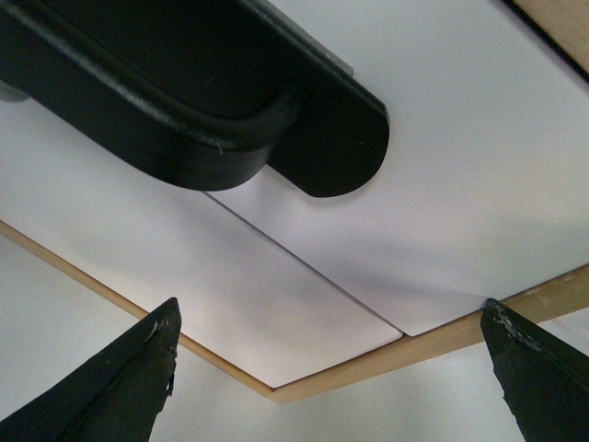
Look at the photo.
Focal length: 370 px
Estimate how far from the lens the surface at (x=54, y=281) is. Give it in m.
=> Approx. 0.180 meters.
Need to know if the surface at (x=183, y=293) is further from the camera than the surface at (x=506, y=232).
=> Yes.
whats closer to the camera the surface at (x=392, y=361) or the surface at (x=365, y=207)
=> The surface at (x=365, y=207).
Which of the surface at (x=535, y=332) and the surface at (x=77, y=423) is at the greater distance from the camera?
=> The surface at (x=535, y=332).
